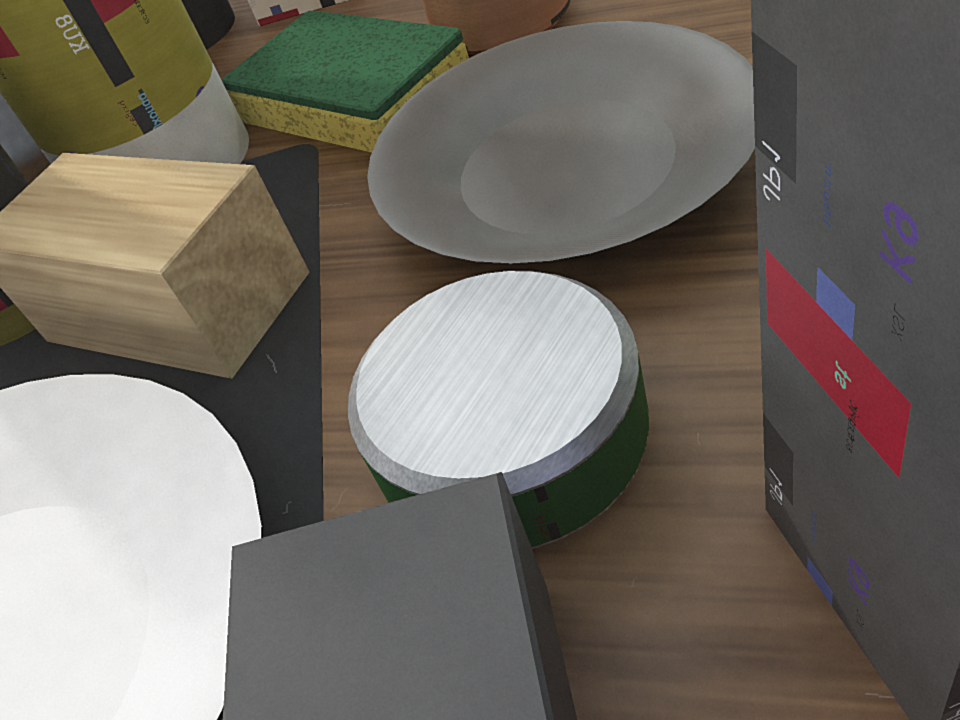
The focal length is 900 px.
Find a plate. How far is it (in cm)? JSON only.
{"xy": [565, 142], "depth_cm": 37.1}
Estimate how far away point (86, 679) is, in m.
0.253
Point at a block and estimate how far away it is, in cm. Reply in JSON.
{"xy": [150, 259], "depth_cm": 29.7}
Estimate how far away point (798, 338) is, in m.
0.173
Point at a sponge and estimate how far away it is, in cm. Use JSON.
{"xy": [340, 75], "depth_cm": 41.1}
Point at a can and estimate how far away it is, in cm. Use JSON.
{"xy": [506, 398], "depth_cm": 24.4}
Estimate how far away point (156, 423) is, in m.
0.296
